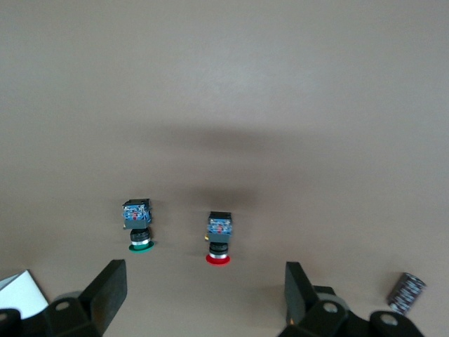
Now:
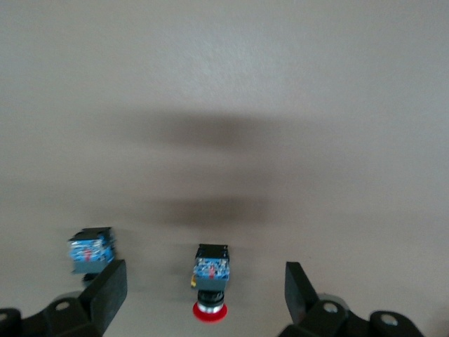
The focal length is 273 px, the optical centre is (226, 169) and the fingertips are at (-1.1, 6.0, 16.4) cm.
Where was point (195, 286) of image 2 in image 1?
[208, 240]
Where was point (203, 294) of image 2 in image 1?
[212, 245]
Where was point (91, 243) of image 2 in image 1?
[137, 207]
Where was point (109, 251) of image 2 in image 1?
[148, 215]
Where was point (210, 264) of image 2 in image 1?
[218, 223]
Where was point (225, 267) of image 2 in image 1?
[229, 225]
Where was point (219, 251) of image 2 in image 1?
[225, 215]
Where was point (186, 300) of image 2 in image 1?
[201, 249]
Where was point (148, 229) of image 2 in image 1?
[175, 200]
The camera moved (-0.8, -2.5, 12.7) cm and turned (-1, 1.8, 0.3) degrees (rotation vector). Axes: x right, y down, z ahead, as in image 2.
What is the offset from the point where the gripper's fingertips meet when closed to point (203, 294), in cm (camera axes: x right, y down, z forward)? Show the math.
Same point in image 1: (212, 245)
Lens distortion: small
Corrected for the turn = (212, 245) rotated by (1, -1.8, -0.3) degrees = (204, 240)
Disparity in y = 240 - 294 = -54 px
Pixels from centre = 240 - 169 = 71 px
Depth = (focal length · move down - pixels from centre · move ahead) / disparity = (273 · (-2.5) - 71 · 12.7) / (-54) = (-682.5 - 901.7) / (-54) = -1584.2 / (-54) = 29.3 cm
Right of the camera = (x - centre x) · depth / focal length = (203 - 226) · 29.3 / 273 = -2.5 cm
Down from the camera = (y - centre y) · depth / focal length = (294 - 169) · 29.3 / 273 = 13.4 cm
Offset = (right, down, depth) - fingertips = (-2.5, 13.4, 29.3) - (-1.1, 6.0, 16.4) = (-1.4, 7.4, 12.9) cm
Is that point where the fingertips would close? no
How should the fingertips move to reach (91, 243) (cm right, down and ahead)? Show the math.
Same point in image 1: (137, 207)
Lens distortion: small
Corrected for the turn = (137, 207) rotated by (1, -1.8, -0.3) degrees = (128, 203)
Disparity in y = 203 - 243 = -40 px
Pixels from centre = 203 - 169 = 34 px
Depth = (focal length · move down - pixels from centre · move ahead) / disparity = (273 · (-2.5) - 34 · 12.7) / (-40) = (-682.5 - 431.8) / (-40) = -1114.3 / (-40) = 27.9 cm
Right of the camera ≈ -13.9 cm
Down from the camera ≈ 7.6 cm
Offset = (right, down, depth) - fingertips = (-13.9, 7.6, 27.9) - (-1.1, 6.0, 16.4) = (-12.8, 1.6, 11.5) cm
Is that point where the fingertips would close? no
